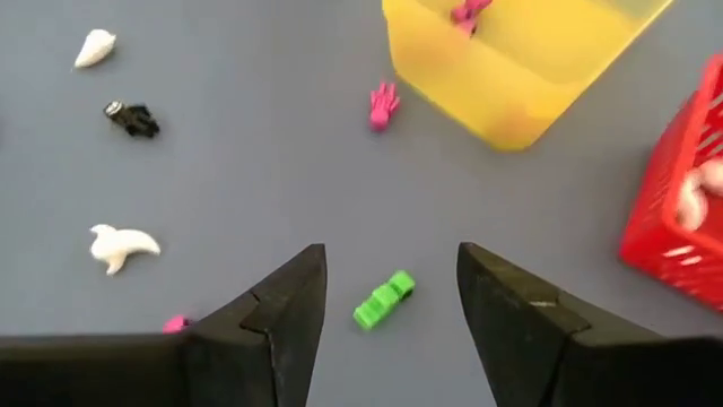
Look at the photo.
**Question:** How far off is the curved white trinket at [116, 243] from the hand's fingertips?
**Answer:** 6.5 inches from the fingertips.

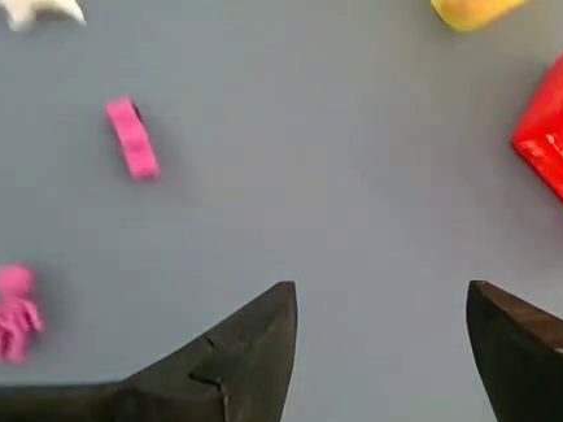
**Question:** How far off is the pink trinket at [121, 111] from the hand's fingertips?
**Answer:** 5.6 inches from the fingertips.

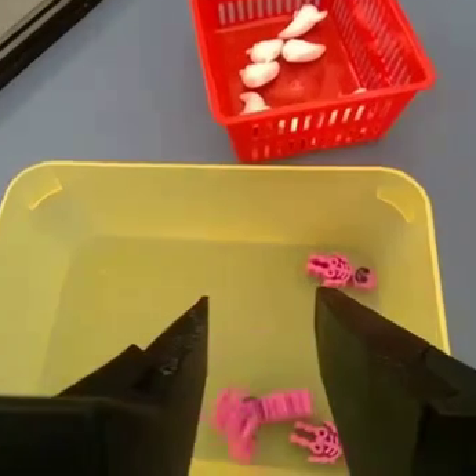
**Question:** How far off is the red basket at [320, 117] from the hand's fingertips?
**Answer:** 6.2 inches from the fingertips.

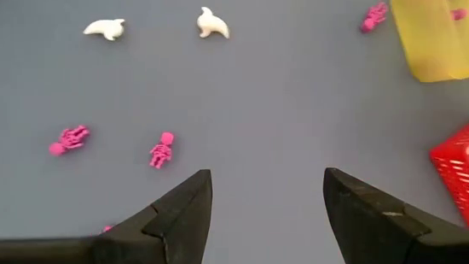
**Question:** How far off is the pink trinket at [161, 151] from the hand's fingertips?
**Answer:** 6.5 inches from the fingertips.

